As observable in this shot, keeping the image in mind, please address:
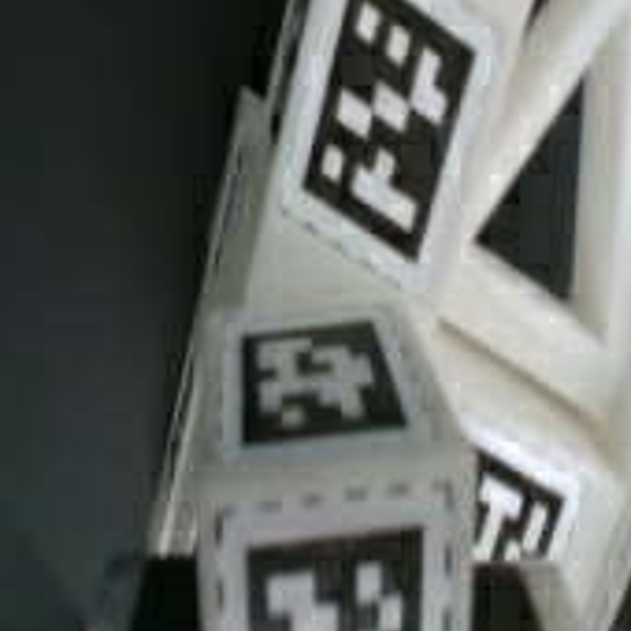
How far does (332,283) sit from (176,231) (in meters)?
0.091

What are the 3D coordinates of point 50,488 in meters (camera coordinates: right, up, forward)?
(-0.090, -0.033, 0.197)

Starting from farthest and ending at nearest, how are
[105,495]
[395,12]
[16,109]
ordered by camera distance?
[105,495] → [16,109] → [395,12]

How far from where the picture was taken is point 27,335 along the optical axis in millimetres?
186

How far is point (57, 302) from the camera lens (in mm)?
185

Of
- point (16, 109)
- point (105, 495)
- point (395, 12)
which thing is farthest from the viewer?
point (105, 495)

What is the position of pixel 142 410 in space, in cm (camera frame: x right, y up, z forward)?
(-5.8, -1.8, 19.6)

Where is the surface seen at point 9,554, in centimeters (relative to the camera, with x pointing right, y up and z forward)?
(-10.6, -4.6, 20.0)

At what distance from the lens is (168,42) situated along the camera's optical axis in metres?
0.175

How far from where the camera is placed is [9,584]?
0.202 metres

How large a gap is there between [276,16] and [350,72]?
0.081 m

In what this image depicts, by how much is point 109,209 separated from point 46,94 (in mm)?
26

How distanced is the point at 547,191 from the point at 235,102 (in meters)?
0.106

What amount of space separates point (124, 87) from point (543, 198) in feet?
0.456

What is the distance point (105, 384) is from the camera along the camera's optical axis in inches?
7.58

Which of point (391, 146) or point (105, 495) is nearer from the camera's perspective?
point (391, 146)

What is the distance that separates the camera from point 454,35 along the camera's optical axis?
10.4 cm

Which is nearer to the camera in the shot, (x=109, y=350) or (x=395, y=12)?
(x=395, y=12)

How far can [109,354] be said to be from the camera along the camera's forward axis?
7.51 inches

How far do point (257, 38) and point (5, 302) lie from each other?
93 mm

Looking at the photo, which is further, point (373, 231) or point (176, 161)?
point (176, 161)

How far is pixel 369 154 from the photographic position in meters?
0.106

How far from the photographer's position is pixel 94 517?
20.1 centimetres
